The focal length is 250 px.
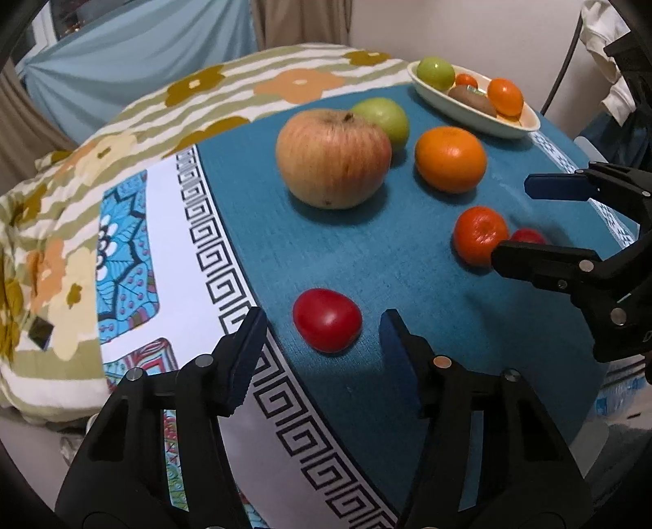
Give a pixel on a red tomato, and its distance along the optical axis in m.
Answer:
(327, 320), 0.112 m

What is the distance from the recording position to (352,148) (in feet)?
0.407

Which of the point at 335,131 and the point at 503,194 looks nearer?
the point at 335,131

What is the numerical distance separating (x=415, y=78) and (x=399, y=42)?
1.036 meters

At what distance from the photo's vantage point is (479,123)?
208 mm

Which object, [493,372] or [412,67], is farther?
[412,67]

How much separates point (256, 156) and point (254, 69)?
843 mm

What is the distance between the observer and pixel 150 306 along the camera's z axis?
0.137m

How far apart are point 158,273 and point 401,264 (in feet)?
0.546

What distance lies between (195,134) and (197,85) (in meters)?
0.415

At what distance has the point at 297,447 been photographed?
99 mm

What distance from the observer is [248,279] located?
149mm

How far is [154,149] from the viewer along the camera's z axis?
0.553 m

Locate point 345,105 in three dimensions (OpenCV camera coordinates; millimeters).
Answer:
(26, -172, 263)

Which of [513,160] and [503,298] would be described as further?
[513,160]

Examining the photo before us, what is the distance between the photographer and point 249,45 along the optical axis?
1.035 metres

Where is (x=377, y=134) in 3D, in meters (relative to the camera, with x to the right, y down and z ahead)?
(0.031, -0.066, 0.131)

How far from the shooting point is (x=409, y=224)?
0.168 metres
